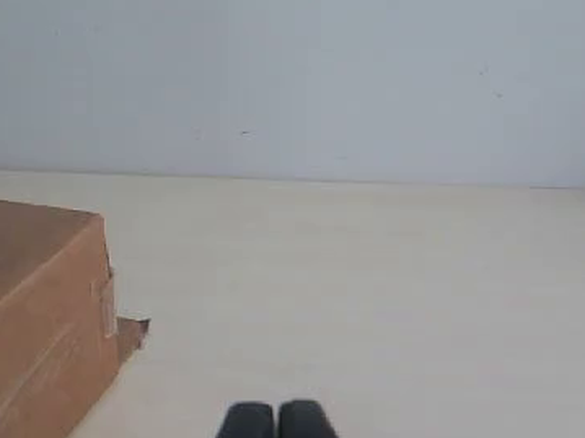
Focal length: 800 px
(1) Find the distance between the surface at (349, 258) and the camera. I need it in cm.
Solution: 58.6
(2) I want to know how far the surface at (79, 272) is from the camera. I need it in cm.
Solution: 39.4
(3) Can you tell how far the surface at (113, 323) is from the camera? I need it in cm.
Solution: 43.8
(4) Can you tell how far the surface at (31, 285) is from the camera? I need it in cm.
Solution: 35.7
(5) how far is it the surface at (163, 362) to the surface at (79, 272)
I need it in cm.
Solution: 10.2
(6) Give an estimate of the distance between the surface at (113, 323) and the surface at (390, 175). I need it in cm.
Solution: 34.7
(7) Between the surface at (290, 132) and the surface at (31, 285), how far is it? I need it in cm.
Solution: 38.1
